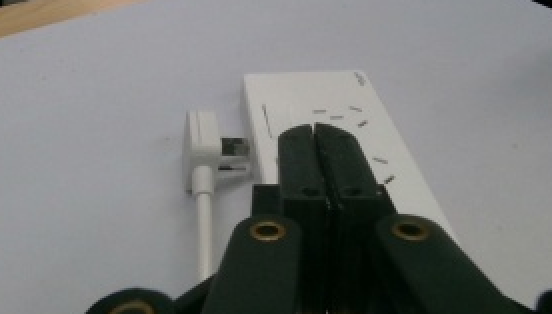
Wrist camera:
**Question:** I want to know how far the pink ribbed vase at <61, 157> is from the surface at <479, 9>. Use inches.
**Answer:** I don't see a pink ribbed vase.

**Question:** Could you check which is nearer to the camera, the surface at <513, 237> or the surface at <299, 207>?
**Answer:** the surface at <299, 207>

